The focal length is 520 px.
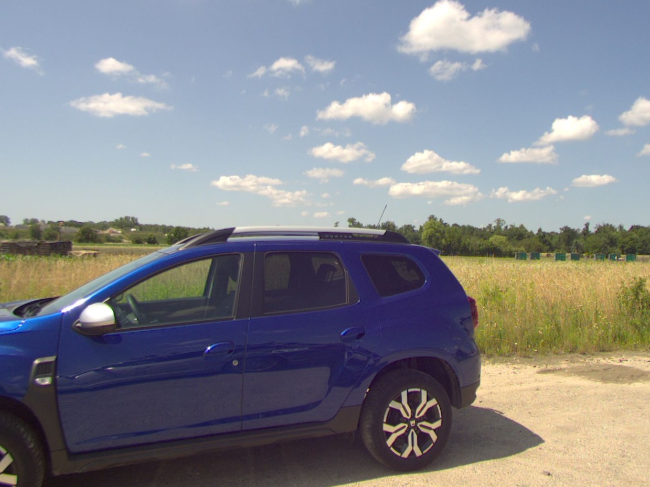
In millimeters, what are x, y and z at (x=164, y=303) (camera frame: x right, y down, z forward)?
(-1391, 504, 4516)

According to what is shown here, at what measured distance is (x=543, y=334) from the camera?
8.52 m

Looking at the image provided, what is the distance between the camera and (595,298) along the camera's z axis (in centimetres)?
974

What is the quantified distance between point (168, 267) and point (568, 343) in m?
7.21

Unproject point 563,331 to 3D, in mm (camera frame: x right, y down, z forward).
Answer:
(4016, 1419, 8695)

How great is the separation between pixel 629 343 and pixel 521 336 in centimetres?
203

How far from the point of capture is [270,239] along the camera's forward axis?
3562 mm

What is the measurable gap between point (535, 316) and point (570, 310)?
1.23m

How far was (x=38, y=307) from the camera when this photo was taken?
133 inches

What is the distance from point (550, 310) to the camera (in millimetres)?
8734

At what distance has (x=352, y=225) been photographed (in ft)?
13.0

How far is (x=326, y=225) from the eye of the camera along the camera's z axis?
13.3 feet

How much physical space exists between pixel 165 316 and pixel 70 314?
1.63 m

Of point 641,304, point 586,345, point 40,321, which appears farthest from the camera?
point 641,304

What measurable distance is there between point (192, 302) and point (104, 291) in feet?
4.94

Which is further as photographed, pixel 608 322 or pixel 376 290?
pixel 608 322

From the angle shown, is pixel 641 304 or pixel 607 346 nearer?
pixel 607 346

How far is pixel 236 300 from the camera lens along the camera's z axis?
3.27 meters

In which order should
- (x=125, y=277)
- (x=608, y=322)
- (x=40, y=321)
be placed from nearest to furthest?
(x=40, y=321) → (x=125, y=277) → (x=608, y=322)

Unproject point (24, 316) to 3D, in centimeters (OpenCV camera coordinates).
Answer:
(-182, 43, 317)

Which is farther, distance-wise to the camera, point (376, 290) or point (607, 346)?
point (607, 346)

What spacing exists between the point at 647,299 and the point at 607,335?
2181 millimetres

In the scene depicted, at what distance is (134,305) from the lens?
4.49 m
